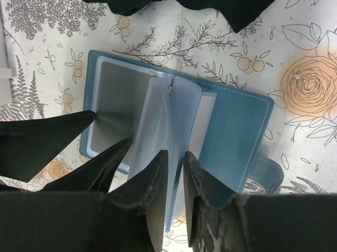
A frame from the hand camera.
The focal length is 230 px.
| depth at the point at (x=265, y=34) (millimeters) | 156 |
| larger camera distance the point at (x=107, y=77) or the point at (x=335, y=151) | point at (x=107, y=77) |
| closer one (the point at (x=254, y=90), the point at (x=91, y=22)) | point at (x=254, y=90) |
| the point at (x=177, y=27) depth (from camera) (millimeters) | 177 |
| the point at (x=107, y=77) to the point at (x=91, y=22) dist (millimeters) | 51 |
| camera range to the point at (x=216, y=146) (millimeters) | 180 |
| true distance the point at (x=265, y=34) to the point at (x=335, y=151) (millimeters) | 94 |
